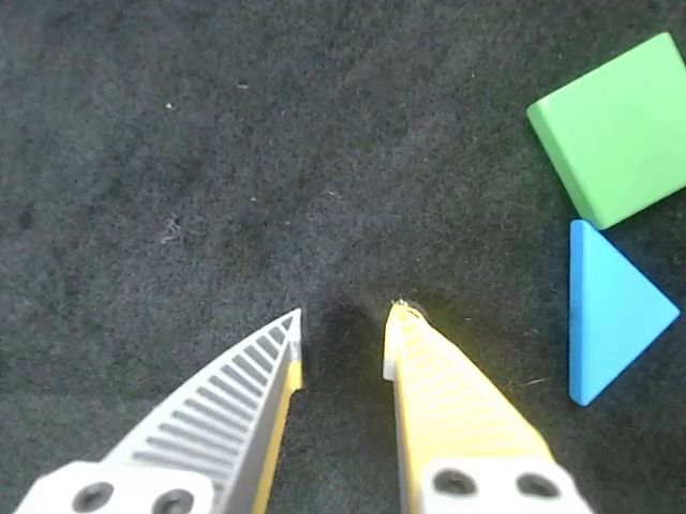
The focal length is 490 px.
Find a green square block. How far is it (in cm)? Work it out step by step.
Pixel: (611, 129)
Opposite edges: (595, 70), (663, 197)
Span in pixels = sqrt((663 - 595)**2 + (197 - 70)**2) = 144 px
Real span ~ 3.4 cm
Distance from the camera = focal length * real span / span in pixels = 490 * 3.4 / 144 = 11.6 cm
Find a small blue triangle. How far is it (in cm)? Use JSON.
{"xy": [620, 313], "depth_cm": 12.1}
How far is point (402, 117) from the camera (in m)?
0.126
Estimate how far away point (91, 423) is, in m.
0.139
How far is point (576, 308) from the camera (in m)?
0.124
